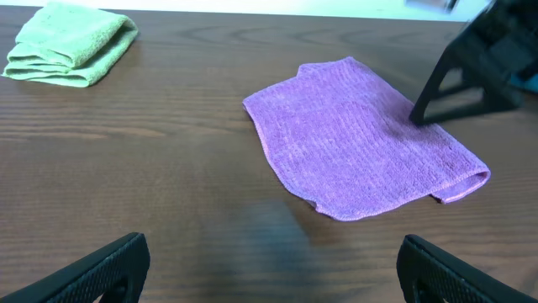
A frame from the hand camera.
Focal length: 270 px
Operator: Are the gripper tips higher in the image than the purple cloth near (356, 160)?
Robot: No.
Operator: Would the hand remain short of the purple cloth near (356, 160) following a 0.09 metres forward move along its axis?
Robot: Yes.
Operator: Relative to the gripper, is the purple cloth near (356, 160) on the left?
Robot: No.
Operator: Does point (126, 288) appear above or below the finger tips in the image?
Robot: Below.
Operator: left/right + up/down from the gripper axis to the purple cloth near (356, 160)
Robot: Right 0.095 metres and down 0.069 metres.
